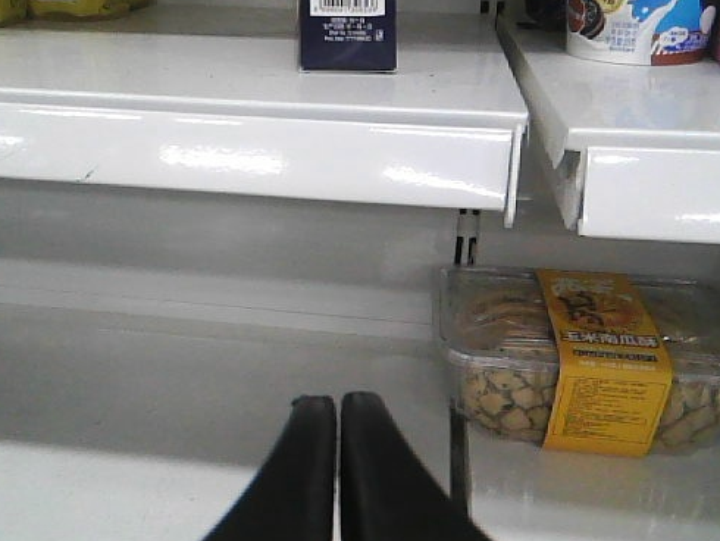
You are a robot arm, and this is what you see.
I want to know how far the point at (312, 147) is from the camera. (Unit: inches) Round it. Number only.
10
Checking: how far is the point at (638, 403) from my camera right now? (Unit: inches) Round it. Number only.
20
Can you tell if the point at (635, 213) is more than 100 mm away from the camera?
yes
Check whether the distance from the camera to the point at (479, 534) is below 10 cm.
yes
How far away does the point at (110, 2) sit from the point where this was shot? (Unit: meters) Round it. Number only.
0.49
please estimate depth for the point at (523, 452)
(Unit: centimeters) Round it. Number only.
55
